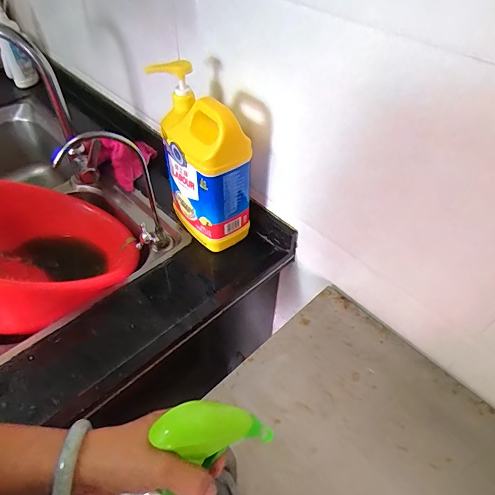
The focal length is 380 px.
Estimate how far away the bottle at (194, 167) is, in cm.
62.0
